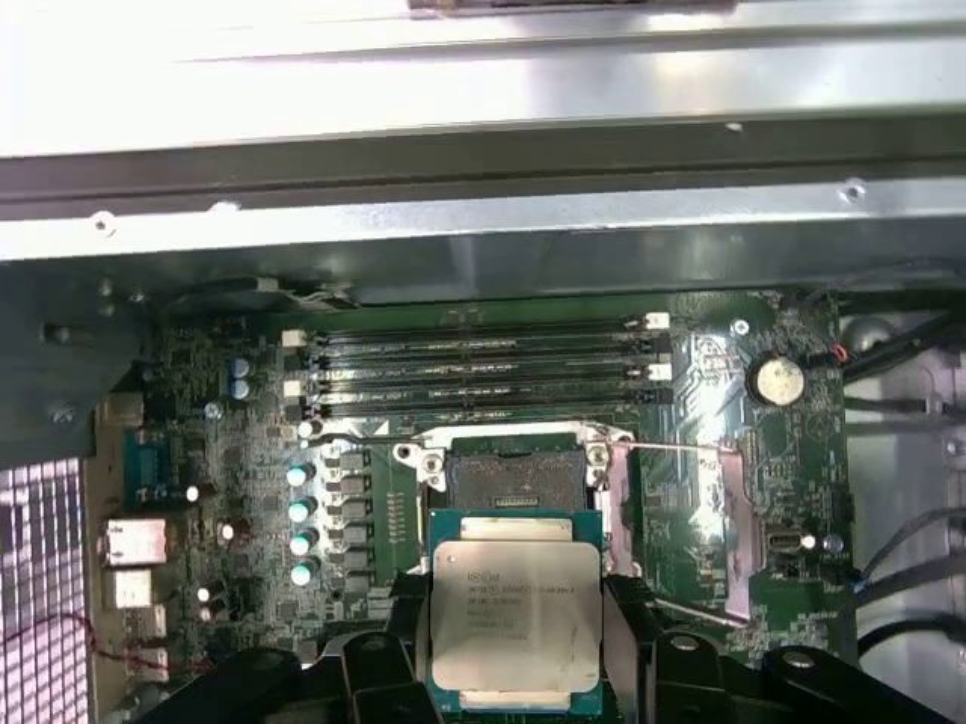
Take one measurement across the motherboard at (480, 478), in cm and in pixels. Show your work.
Actual size ~ 30.6 cm
Edges: (125, 481), (845, 475)
Size in pixels = sqrt((845 - 125)**2 + (481 - 475)**2) = 720 px
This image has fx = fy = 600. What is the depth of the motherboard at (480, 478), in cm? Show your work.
Depth = focal length * actual size / size in pixels = 600 * 30.6 / 720 = 25.5 cm
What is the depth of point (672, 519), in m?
0.256
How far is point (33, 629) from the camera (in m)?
0.196
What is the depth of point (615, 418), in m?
0.257
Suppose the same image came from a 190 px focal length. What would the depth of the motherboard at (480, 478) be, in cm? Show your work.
Depth = focal length * actual size / size in pixels = 190 * 30.6 / 720 = 8.1 cm
